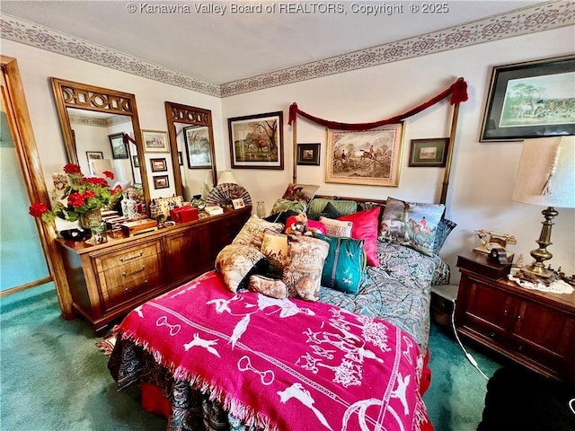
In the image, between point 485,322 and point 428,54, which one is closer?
point 485,322

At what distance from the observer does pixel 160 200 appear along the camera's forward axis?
8.84 feet

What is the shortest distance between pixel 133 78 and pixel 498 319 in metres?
3.86

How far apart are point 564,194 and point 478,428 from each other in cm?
137

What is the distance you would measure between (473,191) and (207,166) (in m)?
3.09

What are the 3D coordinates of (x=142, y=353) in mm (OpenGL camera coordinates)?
(-778, -740, -1297)

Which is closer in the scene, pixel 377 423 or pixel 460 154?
pixel 377 423

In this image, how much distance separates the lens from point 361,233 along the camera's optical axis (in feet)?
6.70

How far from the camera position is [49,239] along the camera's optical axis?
6.78 feet

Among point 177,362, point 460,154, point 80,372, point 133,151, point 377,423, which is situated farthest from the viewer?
point 133,151

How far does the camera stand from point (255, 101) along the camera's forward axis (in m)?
3.18

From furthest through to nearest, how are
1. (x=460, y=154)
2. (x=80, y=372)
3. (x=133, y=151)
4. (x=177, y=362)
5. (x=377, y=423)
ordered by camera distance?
(x=133, y=151) → (x=460, y=154) → (x=80, y=372) → (x=177, y=362) → (x=377, y=423)

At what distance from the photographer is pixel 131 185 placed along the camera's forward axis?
8.34ft

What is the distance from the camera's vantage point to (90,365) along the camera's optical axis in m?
1.75

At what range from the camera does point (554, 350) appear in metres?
1.50

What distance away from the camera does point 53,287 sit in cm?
282

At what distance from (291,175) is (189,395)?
252 centimetres

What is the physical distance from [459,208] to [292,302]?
1.80m

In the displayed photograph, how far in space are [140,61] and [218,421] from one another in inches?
123

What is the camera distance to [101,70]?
2.27 metres

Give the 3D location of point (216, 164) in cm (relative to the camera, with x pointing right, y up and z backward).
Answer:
(-104, 75, -357)

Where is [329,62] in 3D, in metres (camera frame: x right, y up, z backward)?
(0.44, 1.62, -2.56)

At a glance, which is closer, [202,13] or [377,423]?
[377,423]
